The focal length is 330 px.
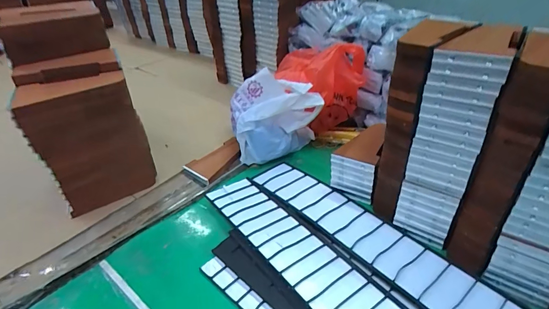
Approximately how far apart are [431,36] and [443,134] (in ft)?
0.434

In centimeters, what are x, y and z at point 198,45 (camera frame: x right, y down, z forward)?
(-30.7, -43.9, 132.4)

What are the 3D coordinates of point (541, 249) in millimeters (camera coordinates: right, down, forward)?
(330, 117, 399)

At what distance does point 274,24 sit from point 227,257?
0.618 meters

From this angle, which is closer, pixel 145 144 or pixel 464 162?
pixel 464 162

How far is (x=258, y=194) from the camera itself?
614mm

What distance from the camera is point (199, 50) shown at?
134.0cm

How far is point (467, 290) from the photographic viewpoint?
433mm

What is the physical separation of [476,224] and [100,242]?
585mm

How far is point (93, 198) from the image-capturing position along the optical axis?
0.569 meters

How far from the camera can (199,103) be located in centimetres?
91.0

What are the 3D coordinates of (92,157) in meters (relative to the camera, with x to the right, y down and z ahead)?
(-0.295, 0.004, 0.533)

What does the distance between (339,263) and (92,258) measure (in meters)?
0.388

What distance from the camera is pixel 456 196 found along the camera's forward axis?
17.86 inches

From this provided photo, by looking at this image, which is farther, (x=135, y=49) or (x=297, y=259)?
(x=135, y=49)

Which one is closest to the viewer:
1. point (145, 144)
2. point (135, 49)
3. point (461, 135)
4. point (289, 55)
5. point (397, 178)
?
point (461, 135)

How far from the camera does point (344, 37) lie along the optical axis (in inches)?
30.96

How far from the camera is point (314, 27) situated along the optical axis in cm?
89.8

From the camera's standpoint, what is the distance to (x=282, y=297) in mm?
440

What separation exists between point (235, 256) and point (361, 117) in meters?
0.479

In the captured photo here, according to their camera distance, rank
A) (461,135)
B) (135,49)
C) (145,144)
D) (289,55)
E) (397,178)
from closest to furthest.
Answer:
1. (461,135)
2. (397,178)
3. (145,144)
4. (289,55)
5. (135,49)

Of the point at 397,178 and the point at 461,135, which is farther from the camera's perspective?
the point at 397,178

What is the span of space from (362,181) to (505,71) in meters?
0.285
